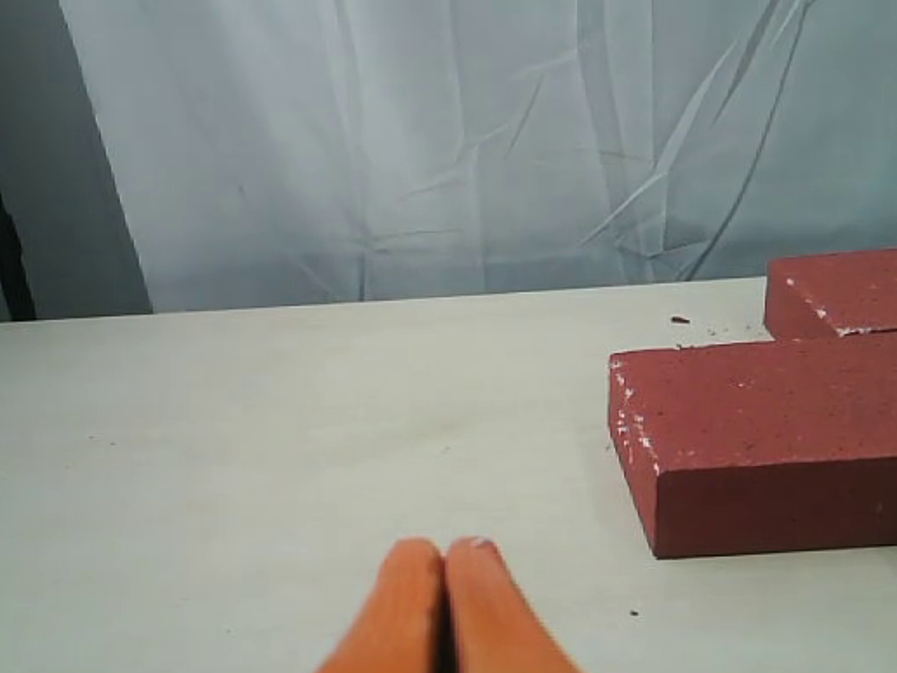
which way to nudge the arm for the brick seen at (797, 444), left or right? Hmm, right.
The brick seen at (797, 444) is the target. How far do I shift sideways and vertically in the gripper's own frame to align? Shift 6.3 inches to the right and 3.5 inches down.
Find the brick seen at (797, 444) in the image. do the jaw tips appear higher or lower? In the image, the jaw tips appear lower than the brick seen at (797, 444).
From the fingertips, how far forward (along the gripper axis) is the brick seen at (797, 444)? It's 9.7 inches.
